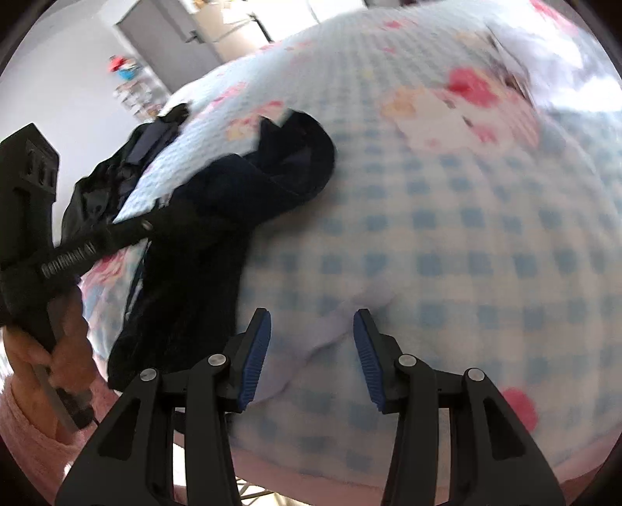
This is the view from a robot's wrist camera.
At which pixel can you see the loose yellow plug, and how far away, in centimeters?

loose yellow plug not visible

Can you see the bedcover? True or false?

true

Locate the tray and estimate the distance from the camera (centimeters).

not in this picture

